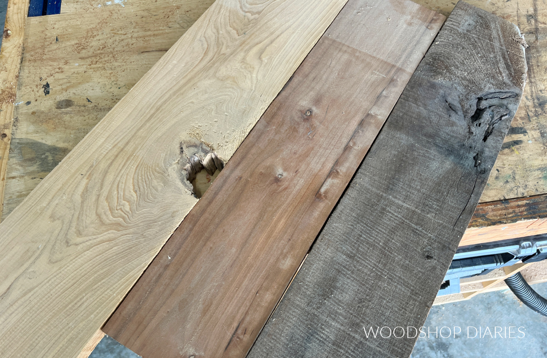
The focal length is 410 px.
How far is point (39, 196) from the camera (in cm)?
46.3
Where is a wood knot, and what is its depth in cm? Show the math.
Location: (202, 164)
Edges: (183, 171), (221, 160)
Size in pixels = sqrt((221 - 183)^2 + (171 - 160)^2) = 40 px
Actual size: about 5.0 cm
Depth = focal length * actual size / size in pixels = 410 * 5.0 / 40 = 51.2 cm
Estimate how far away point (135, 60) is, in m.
0.652
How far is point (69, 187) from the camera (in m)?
0.469
